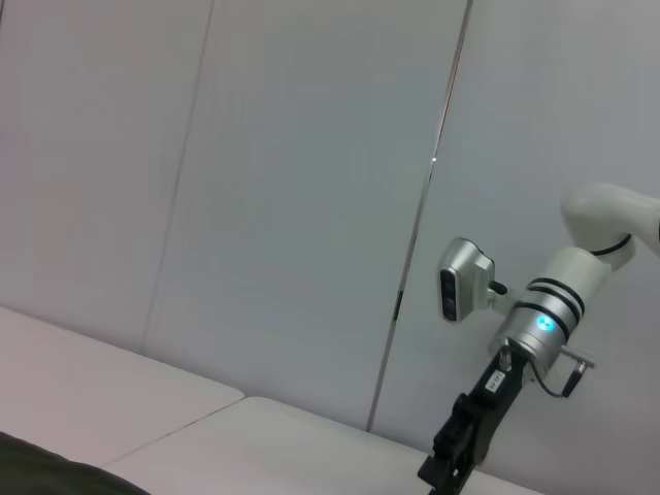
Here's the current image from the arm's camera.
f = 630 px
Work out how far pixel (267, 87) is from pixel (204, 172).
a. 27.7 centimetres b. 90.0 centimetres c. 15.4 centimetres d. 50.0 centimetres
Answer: c
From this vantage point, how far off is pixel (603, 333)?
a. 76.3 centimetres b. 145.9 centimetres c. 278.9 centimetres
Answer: a
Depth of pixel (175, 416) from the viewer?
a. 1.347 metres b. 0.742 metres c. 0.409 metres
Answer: b
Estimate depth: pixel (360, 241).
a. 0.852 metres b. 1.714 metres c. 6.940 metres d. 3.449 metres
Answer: a
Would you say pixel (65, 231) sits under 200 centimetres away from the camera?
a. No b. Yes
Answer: b
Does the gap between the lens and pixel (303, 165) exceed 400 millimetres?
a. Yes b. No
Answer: a
